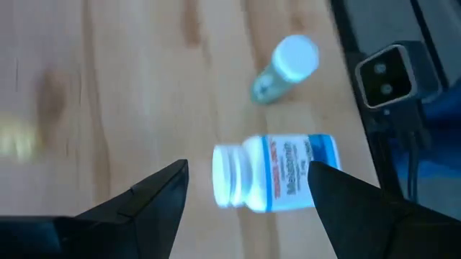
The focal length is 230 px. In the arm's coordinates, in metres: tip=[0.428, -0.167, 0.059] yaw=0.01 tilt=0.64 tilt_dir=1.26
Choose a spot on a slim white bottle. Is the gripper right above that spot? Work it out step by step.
Slim white bottle: at (245, 189)
Where the gripper would land: (238, 176)
Offset right in the image ≈ 0.005 m
Offset up in the image ≈ -0.008 m
Image right, in the arm's axes = (cos(yaw), sin(yaw)) = (cos(0.01), sin(0.01)) = (1.000, 0.010)
Image up, in the arm's axes = (-sin(yaw), cos(yaw)) = (-0.010, 1.000)
Move = offset right × image right + offset up × image up = 0.005 × (1.000, 0.010) + (-0.008) × (-0.010, 1.000) = (0.005, -0.008) m
New position = tip + move = (0.428, -0.167) + (0.005, -0.008) = (0.433, -0.175) m
Distance to move = √(0.005² + (-0.008)²) = 0.009 m
Lined up (within 0.02 m)? 0.009 < 0.02, so yes
